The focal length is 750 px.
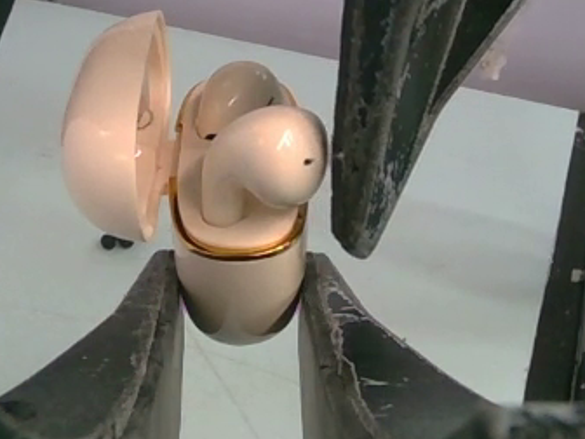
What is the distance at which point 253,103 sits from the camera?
0.432ft

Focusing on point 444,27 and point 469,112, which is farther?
point 469,112

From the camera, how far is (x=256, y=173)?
0.102m

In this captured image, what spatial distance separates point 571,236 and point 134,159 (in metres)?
0.575

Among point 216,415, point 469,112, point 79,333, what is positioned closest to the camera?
point 216,415

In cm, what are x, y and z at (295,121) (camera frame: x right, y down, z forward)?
(0.0, -1.4, 10.3)

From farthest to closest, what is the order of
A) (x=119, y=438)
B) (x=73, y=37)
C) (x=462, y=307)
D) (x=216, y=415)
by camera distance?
(x=73, y=37), (x=462, y=307), (x=216, y=415), (x=119, y=438)

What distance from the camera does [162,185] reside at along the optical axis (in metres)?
0.117

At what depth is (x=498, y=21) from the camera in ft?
0.421

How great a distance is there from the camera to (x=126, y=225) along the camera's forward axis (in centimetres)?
10.8

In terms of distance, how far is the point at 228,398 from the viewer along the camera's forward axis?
0.487 m

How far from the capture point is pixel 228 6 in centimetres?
90.0

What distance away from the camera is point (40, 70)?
799 mm

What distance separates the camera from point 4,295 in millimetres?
546

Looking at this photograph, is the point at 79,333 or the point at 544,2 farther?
the point at 544,2

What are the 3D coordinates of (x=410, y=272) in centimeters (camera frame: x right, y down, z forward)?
(8.9, 4.0, 58.2)

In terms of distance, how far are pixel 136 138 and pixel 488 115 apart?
69.0cm

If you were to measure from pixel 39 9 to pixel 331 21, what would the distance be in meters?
0.371

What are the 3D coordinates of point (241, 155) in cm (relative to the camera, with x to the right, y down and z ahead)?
(-0.7, -0.9, 10.3)

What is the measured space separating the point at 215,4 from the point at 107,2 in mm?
161

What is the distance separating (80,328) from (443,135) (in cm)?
39.0

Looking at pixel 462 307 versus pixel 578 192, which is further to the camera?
pixel 578 192

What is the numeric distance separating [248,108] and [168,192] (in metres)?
0.023
